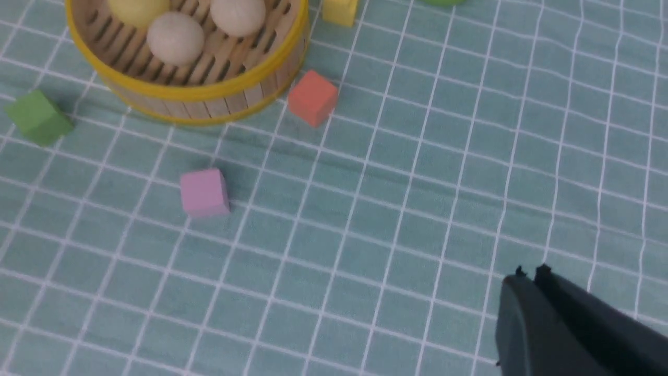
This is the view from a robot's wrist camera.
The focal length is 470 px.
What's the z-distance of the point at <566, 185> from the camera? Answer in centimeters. The camera is 47.1 centimeters from the point at <566, 185>.
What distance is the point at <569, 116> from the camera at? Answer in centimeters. The camera is 49.4 centimeters from the point at <569, 116>.
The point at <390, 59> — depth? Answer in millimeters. Looks like 512 millimeters.
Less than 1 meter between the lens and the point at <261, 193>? yep
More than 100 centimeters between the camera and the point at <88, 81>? nope
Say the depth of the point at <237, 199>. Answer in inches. Depth: 18.3 inches.
